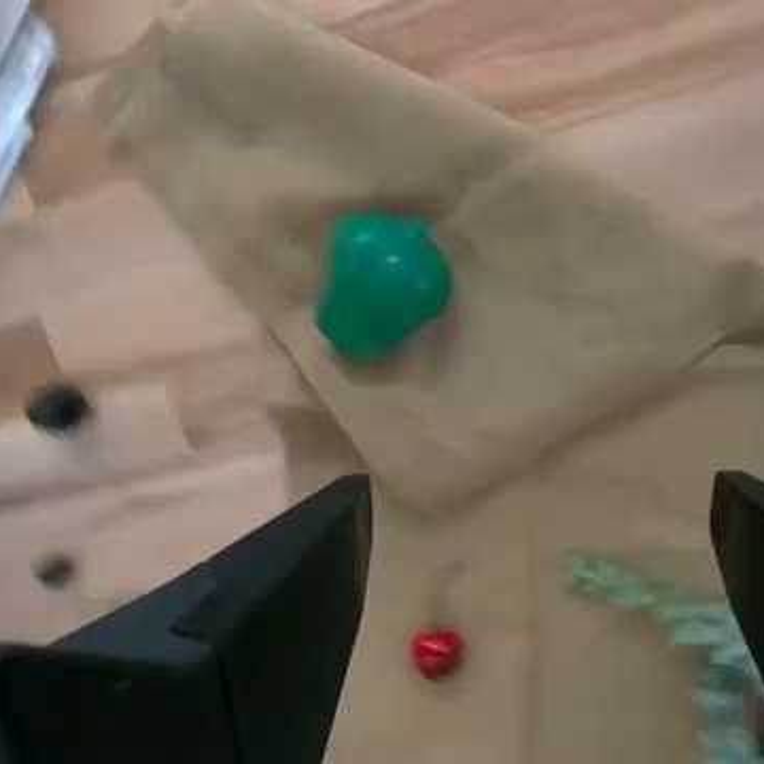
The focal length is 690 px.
<question>Were the photo reflected across its horizontal midline, where would the brown bag at 605,380 end up, right or left? Format: JSON</question>
<answer>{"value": "right"}</answer>
<question>With y measured upward from the image's bottom edge, which of the red berry at 436,650 or the green toy vegetable at 389,289 comes first when sorting by y ascending? Format: JSON</question>
<answer>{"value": "the red berry"}</answer>
